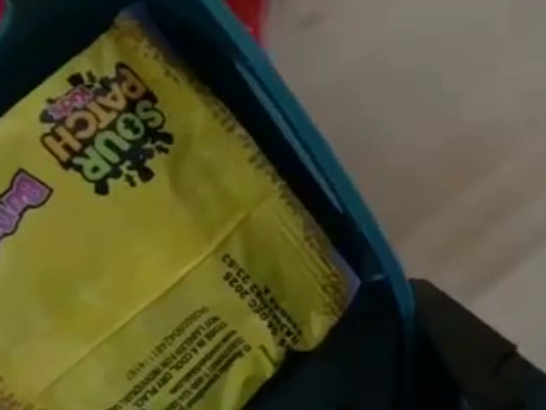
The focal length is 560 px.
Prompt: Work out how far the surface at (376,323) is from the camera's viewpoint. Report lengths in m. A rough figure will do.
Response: 0.08

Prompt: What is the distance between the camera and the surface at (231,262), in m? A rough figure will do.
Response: 0.10

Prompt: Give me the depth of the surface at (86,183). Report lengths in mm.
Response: 99

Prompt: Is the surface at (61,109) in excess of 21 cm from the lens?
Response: no

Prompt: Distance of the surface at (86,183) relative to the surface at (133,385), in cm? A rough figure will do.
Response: 4

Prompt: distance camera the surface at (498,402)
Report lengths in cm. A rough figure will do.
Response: 6

